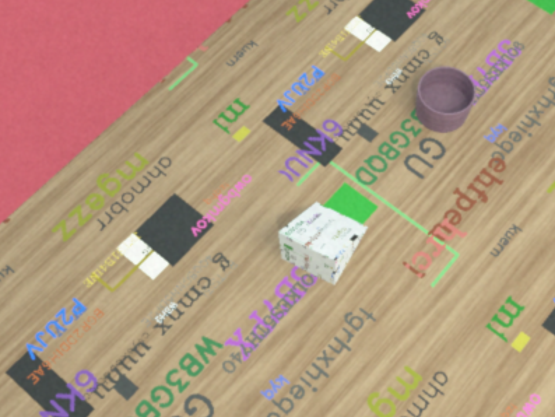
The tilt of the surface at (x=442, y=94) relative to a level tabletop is 0°.
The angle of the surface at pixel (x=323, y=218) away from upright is 49°.
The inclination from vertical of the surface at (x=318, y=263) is 0°.
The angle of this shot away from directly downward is 27°.
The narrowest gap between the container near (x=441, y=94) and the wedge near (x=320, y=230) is 9.2 cm.
